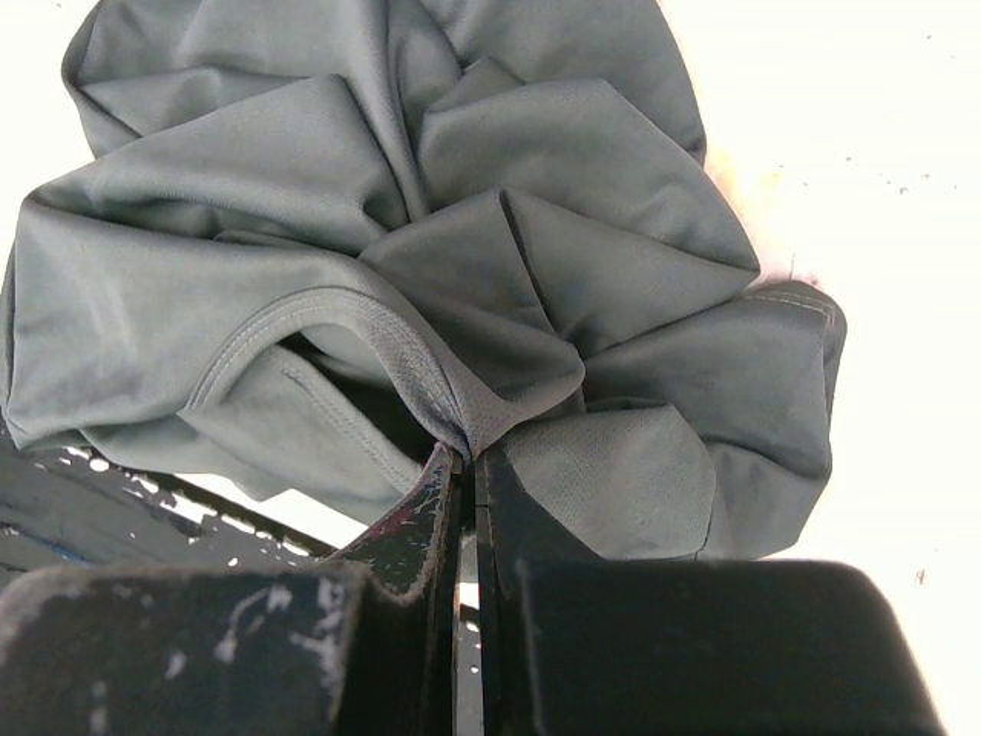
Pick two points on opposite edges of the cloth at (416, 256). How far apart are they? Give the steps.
True size: about 30.1 cm
Endpoints: (20, 216), (830, 299)
Apparent size = sqrt((830 - 20)^2 + (299 - 216)^2) = 814 px
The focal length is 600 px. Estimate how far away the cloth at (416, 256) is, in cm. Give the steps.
Distance from the camera = focal length * true size / apparent size = 600 * 30.1 / 814 = 22.2 cm
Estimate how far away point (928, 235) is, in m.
0.207
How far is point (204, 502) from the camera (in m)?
0.308
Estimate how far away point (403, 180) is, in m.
0.207
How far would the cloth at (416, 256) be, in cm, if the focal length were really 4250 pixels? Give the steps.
Distance from the camera = focal length * true size / apparent size = 4250 * 30.1 / 814 = 157.2 cm
